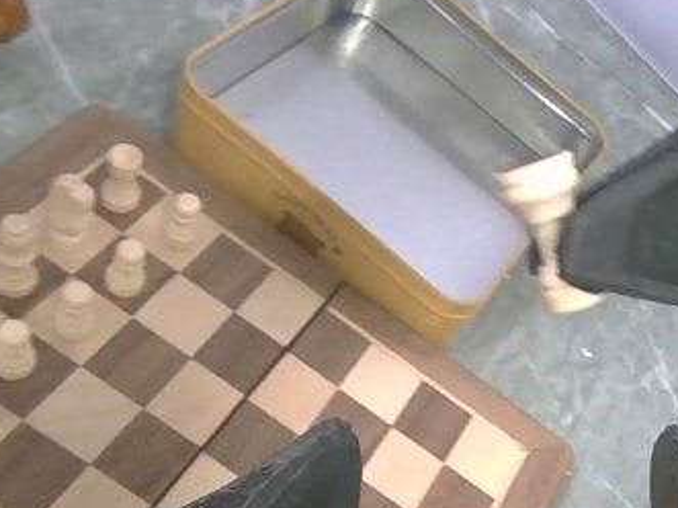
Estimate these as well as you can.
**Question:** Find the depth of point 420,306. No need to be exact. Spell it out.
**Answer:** Four hundred thirty-two millimetres.

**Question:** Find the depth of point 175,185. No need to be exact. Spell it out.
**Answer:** Four hundred forty-nine millimetres.

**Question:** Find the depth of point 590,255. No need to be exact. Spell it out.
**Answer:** One hundred sixty-eight millimetres.

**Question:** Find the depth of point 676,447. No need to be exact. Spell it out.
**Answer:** One hundred twenty millimetres.

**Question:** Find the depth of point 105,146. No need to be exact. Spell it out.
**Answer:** Four hundred fifty millimetres.

